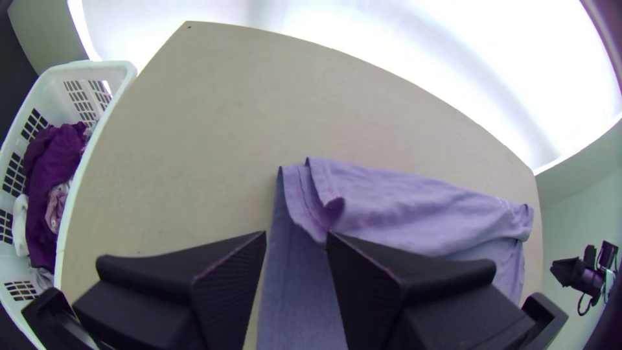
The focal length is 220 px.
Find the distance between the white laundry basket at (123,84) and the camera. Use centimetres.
Somewhere near 26.3 cm.
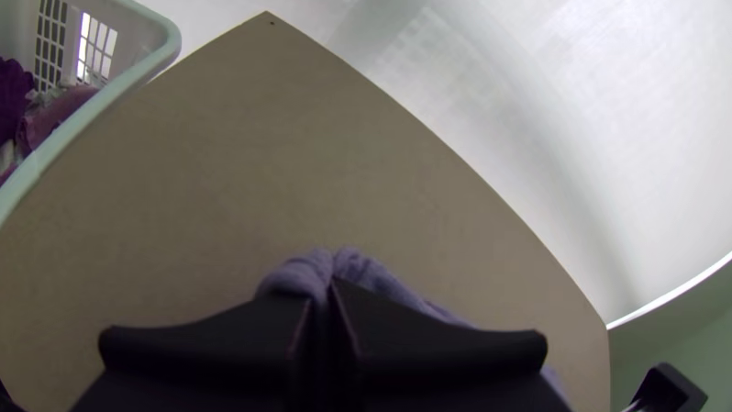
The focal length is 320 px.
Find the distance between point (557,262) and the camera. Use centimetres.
Somewhere near 58.7 cm.
